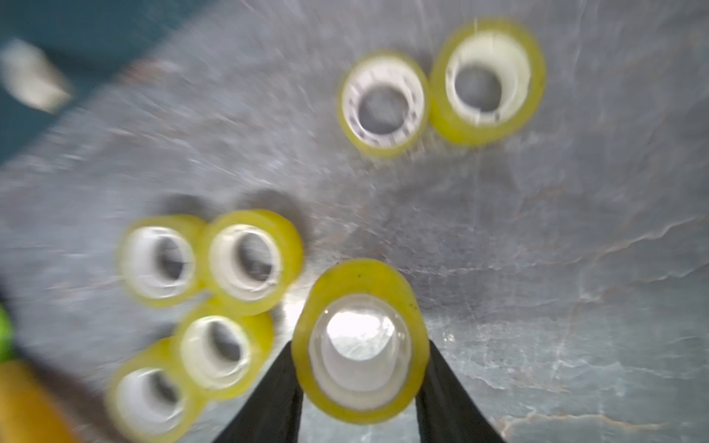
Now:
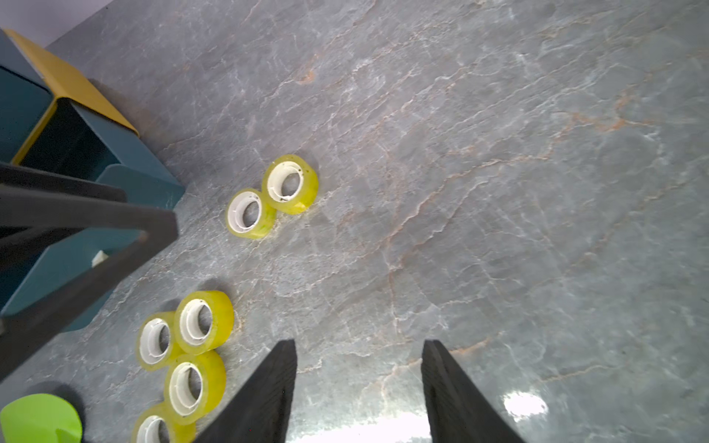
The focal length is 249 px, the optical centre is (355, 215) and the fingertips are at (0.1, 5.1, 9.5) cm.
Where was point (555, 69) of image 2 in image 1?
out of view
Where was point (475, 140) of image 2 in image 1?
out of view
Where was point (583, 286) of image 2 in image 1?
out of view
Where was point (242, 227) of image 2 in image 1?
[362, 129]
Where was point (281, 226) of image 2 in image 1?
[424, 155]
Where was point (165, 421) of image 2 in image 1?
[176, 381]
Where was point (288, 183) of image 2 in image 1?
[461, 80]
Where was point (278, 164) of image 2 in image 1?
[484, 34]
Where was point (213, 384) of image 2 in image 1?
[261, 356]
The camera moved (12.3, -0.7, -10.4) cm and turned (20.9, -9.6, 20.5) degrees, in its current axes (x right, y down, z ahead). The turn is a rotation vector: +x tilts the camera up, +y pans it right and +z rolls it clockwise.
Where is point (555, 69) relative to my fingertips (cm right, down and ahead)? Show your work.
In image 1: out of view, so can't triangulate
Estimated depth: about 19.6 cm
Right of the camera: about 15.8 cm
Down from the camera: about -10.8 cm
From the fingertips = (right, down, depth) - fingertips = (15.8, -10.8, 19.6) - (0.1, 5.1, 9.5) = (15.7, -15.9, 10.1) cm
Between the fingers? no
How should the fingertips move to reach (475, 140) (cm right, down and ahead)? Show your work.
In image 1: out of view, so can't triangulate
Estimated depth: about 20.1 cm
Right of the camera: about 9.7 cm
Down from the camera: about -5.7 cm
From the fingertips = (right, down, depth) - fingertips = (9.7, -5.7, 20.1) - (0.1, 5.1, 9.5) = (9.6, -10.8, 10.6) cm
Between the fingers? no
